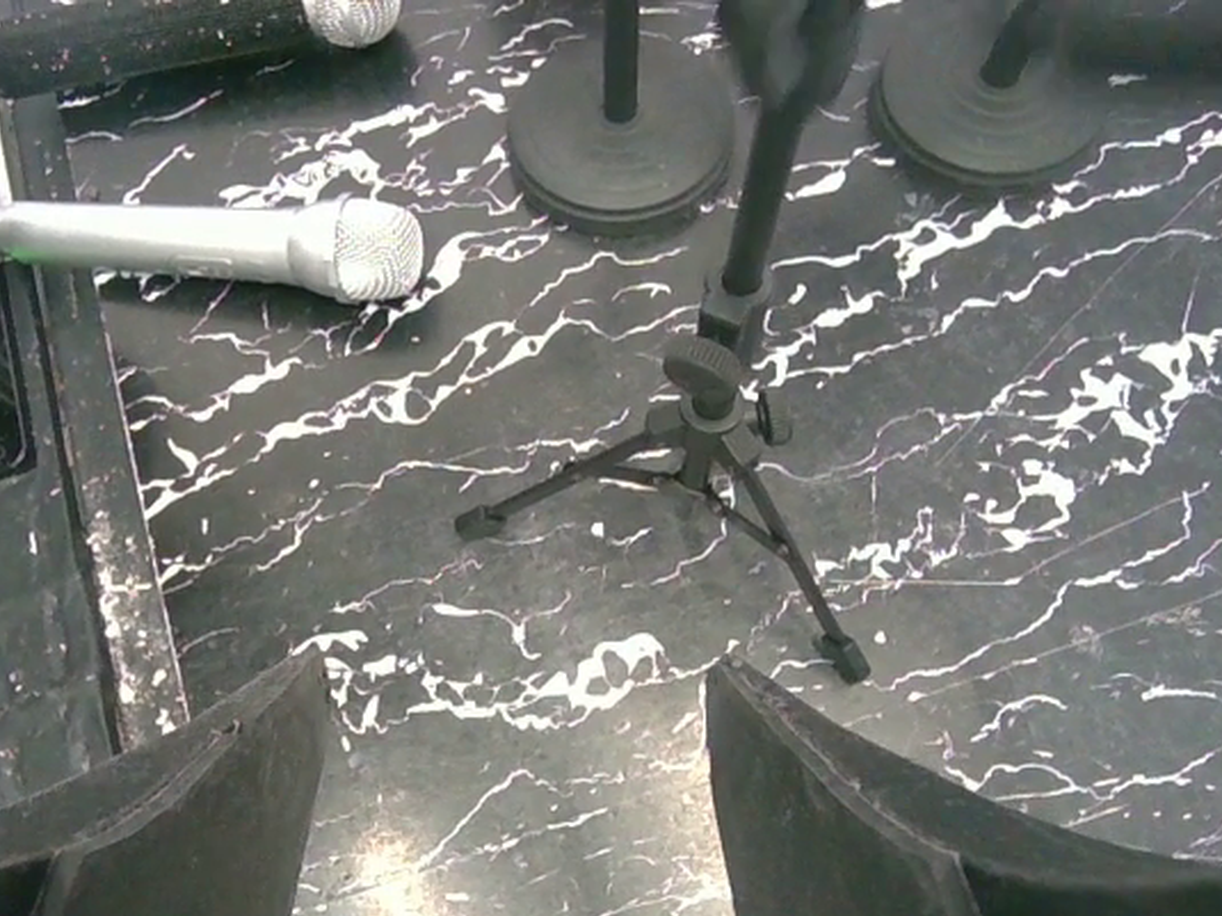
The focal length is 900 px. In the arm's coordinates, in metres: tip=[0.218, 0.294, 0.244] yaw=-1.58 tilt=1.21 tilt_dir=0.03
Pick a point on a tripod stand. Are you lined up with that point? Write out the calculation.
Tripod stand: pixel (736, 302)
Spot straight below the gripper: (570, 797)
Gap right in the picture ≈ 0.053 m
Gap up in the picture ≈ 0.115 m
Picture right, in the arm's axes = (cos(yaw), sin(yaw)) = (cos(-1.58), sin(-1.58)) = (-0.009, -1.000)
Picture up, in the arm's axes = (-sin(yaw), cos(yaw)) = (1.000, -0.009)
Move = gap right × picture right + gap up × picture up = 0.053 × (-0.009, -1.000) + 0.115 × (1.000, -0.009) = (0.115, -0.054) m
New position = tip + move = (0.218, 0.294) + (0.115, -0.054) = (0.333, 0.240) m
Length of the move = √(0.115² + (-0.054)²) = 0.127 m
Lined up (within 0.02 m)? 0.127 ≥ 0.02, so no
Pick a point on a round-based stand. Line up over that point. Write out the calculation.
Round-based stand: pixel (599, 177)
Spot straight below the gripper: (570, 797)
Gap right in the picture ≈ 0.018 m
Gap up in the picture ≈ 0.287 m
Picture right, in the arm's axes = (cos(yaw), sin(yaw)) = (cos(-1.58), sin(-1.58)) = (-0.009, -1.000)
Picture up, in the arm's axes = (-sin(yaw), cos(yaw)) = (1.000, -0.009)
Move = gap right × picture right + gap up × picture up = 0.018 × (-0.009, -1.000) + 0.287 × (1.000, -0.009) = (0.287, -0.021) m
New position = tip + move = (0.218, 0.294) + (0.287, -0.021) = (0.505, 0.273) m
Length of the move = √(0.287² + (-0.021)²) = 0.288 m
Lined up before the move (within 0.02 m)? 0.288 ≥ 0.02, so no
